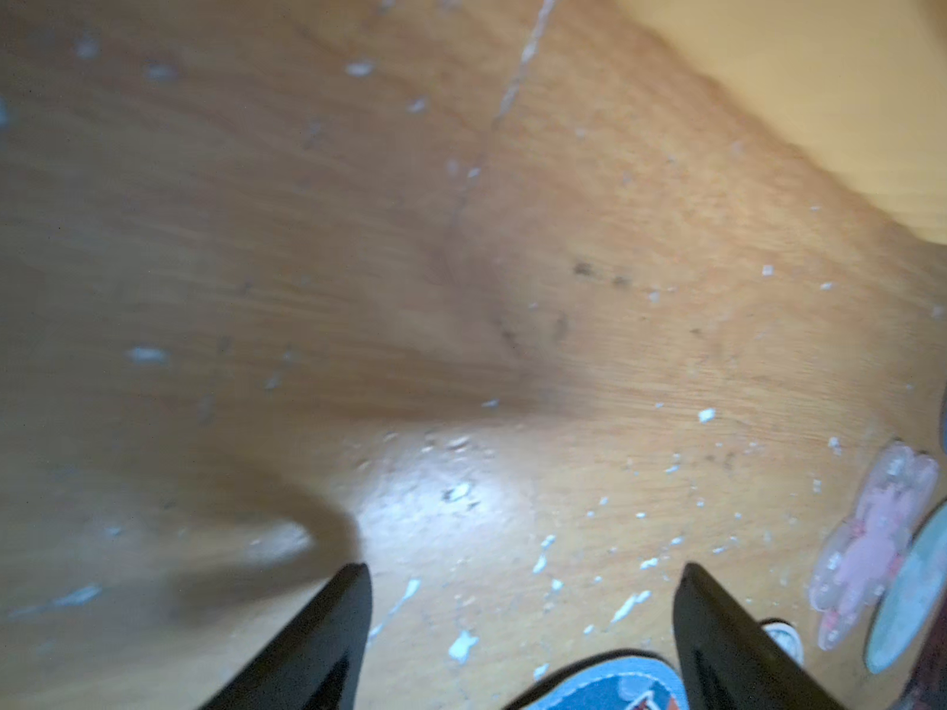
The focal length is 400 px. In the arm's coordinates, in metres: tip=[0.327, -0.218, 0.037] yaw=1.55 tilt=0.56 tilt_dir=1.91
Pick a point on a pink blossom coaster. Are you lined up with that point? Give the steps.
Pink blossom coaster: pixel (865, 548)
Going straight down, the gripper lands at: (463, 520)
Offset right in the picture ≈ 0.305 m
Offset up in the picture ≈ -0.131 m
Picture right, in the arm's axes = (cos(yaw), sin(yaw)) = (cos(1.55), sin(1.55)) = (0.021, 1.000)
Picture up, in the arm's axes = (-sin(yaw), cos(yaw)) = (-1.000, 0.021)
Move = offset right · picture right + offset up · picture up = 0.305 · (0.021, 1.000) + (-0.131) · (-1.000, 0.021) = (0.137, 0.302) m
New position = tip + move = (0.327, -0.218) + (0.137, 0.302) = (0.464, 0.084) m
Length of the move = √(0.137² + 0.302²) = 0.332 m
Lined up (within 0.02 m)? 0.332 ≥ 0.02, so no
